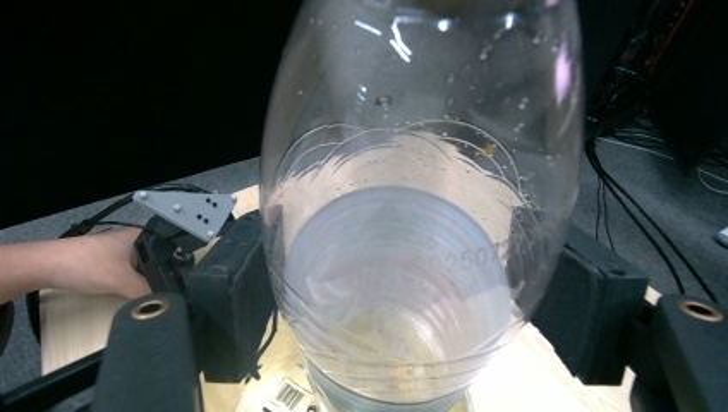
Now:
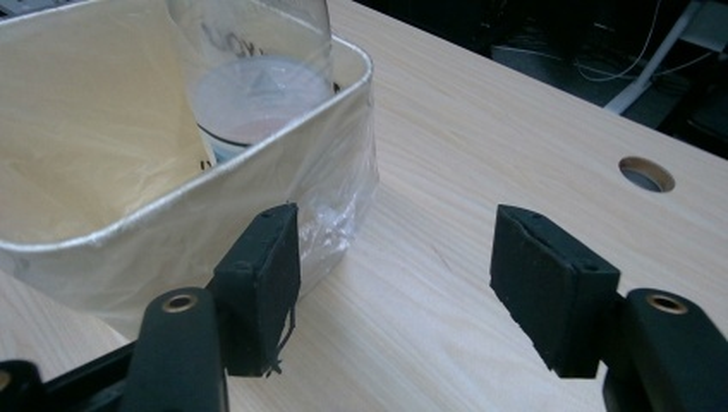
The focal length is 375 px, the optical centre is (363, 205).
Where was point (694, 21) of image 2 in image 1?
out of view
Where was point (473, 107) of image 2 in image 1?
hidden
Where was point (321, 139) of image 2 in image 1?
out of view
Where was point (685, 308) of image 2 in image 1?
on the gripper
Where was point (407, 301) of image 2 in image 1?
out of view
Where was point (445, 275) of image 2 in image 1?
out of view
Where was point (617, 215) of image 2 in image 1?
out of view
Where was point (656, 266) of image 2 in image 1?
out of view
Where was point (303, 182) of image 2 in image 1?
out of view
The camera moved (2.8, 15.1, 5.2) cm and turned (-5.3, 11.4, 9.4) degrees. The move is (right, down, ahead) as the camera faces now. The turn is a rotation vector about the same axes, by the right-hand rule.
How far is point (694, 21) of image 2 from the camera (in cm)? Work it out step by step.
In image 1: out of view, so can't triangulate
Depth by eye ≈ 146.1 cm
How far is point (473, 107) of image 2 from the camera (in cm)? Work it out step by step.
In image 1: hidden, so can't triangulate
Depth by eye ≈ 40.8 cm
